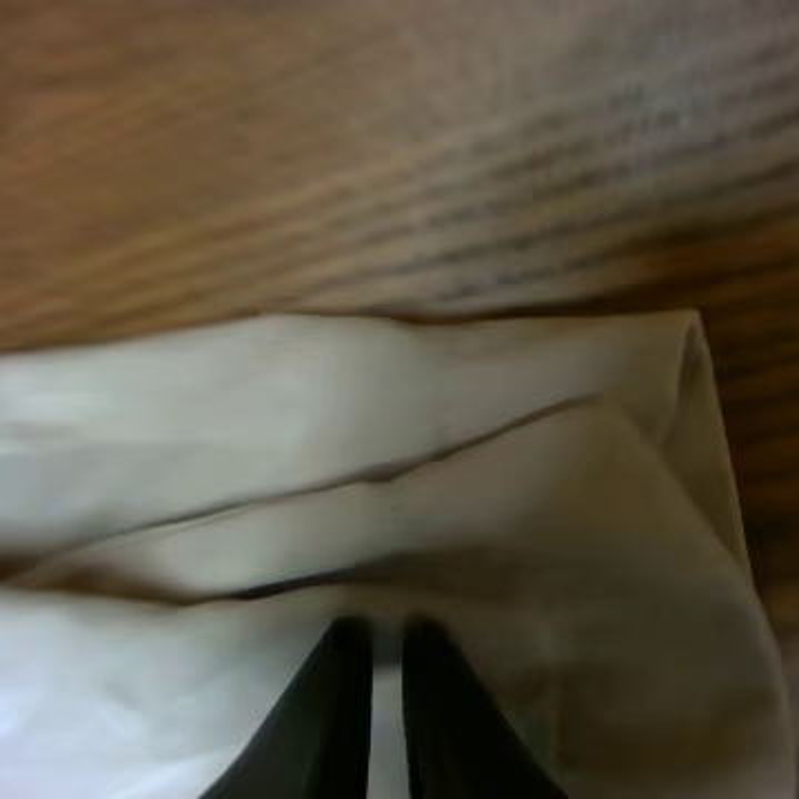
Please say if the beige garment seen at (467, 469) is on the left or right of the tool.
1: left 2: right
Answer:
2
As viewed from the wrist camera, by how much is the beige garment above or below the gripper's line?
1: up: 2.3 cm 2: down: 2.3 cm
Answer:
1
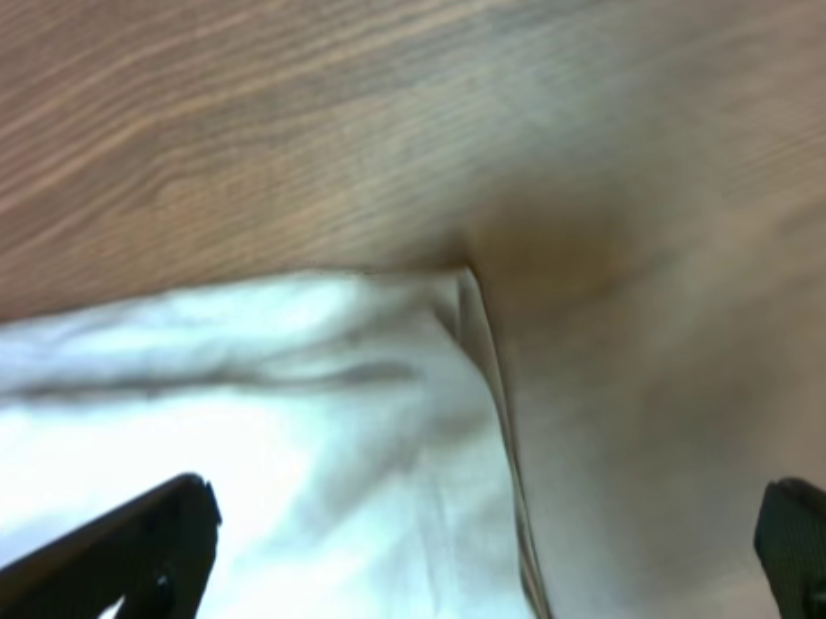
Please say if the beige garment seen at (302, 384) is on the left or right of the tool.
1: left 2: right
Answer:
1
